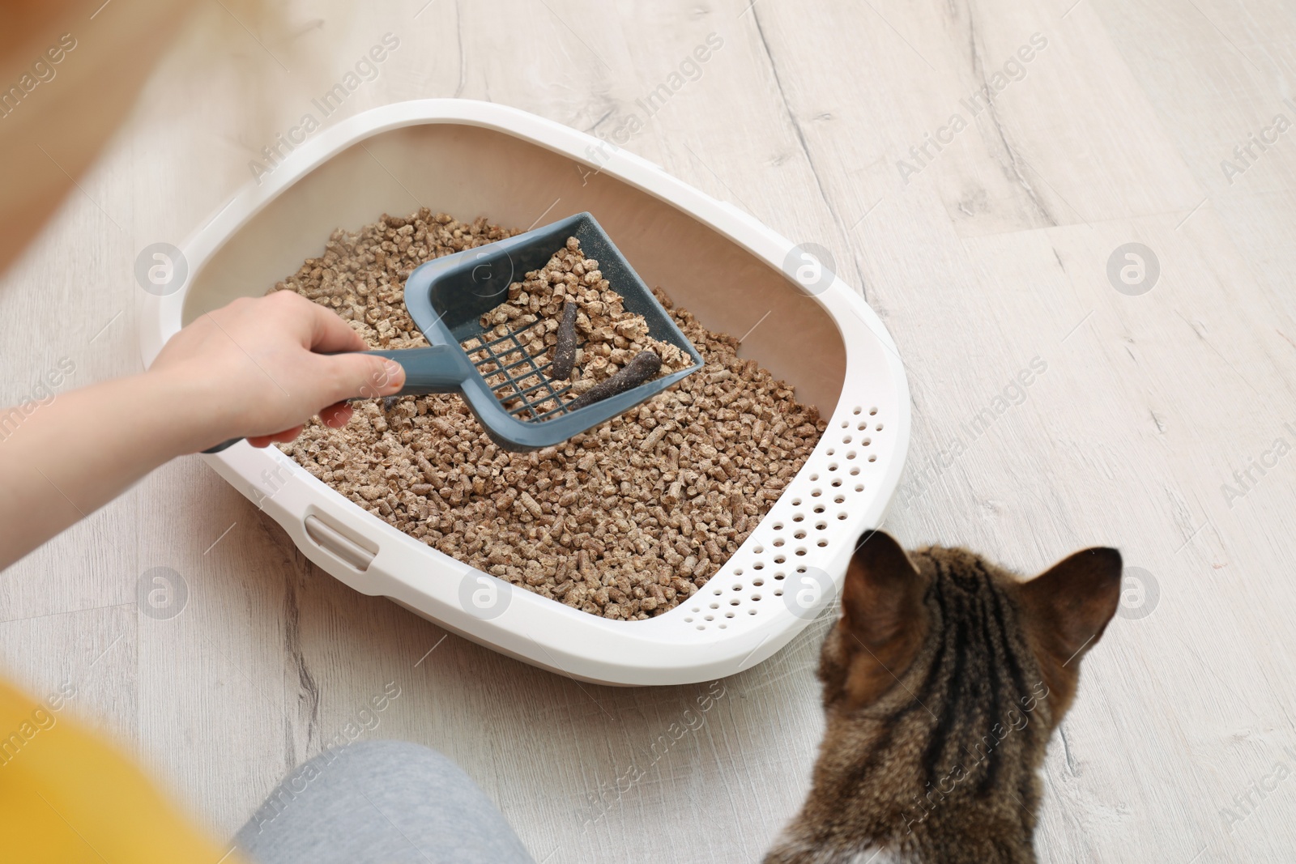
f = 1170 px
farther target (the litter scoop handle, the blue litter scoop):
The blue litter scoop.
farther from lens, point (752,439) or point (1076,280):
Point (1076,280).
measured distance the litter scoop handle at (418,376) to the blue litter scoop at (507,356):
0.113 m.
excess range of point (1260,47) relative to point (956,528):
0.194 m.
